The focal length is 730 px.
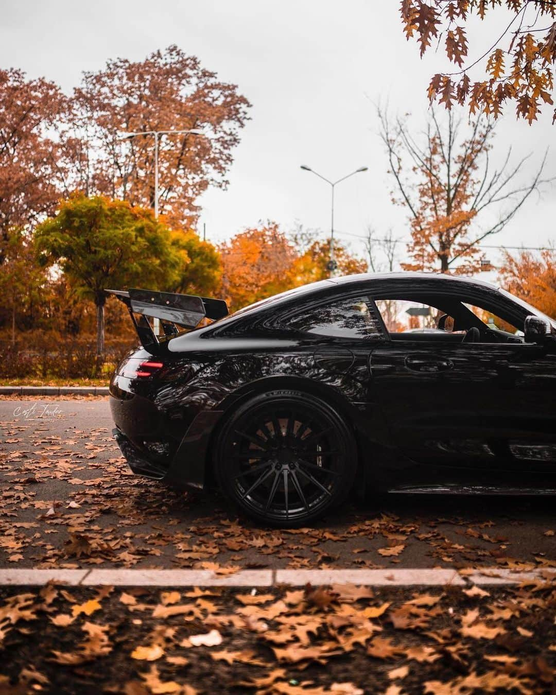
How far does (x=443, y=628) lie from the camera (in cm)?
289

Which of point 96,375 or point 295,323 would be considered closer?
point 295,323

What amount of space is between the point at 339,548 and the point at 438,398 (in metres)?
1.06

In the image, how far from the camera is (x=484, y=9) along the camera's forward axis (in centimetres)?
614

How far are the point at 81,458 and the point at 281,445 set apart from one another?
9.88 ft

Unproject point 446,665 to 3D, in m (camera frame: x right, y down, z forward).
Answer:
(0.60, 1.14, 2.62)

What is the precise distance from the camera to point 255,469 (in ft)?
14.1

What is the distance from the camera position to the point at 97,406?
1084 centimetres

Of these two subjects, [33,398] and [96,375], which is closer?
[33,398]

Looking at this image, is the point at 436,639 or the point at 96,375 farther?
the point at 96,375

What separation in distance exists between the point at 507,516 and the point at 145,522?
2.27 metres

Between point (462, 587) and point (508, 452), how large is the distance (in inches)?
49.2

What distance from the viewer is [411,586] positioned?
329 cm

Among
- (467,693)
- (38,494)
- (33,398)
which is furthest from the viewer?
(33,398)

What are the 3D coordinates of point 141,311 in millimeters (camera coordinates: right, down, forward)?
(-834, -222, 4477)

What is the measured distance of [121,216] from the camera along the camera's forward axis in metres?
19.8

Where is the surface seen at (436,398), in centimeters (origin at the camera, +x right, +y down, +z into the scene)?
(94, 30, 433)

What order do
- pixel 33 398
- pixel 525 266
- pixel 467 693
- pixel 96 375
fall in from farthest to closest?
pixel 525 266
pixel 96 375
pixel 33 398
pixel 467 693

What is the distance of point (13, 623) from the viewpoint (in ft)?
9.46

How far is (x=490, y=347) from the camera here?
444 cm

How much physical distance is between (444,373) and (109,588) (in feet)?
7.38

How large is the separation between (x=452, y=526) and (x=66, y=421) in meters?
5.99

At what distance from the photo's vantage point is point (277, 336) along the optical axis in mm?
4500
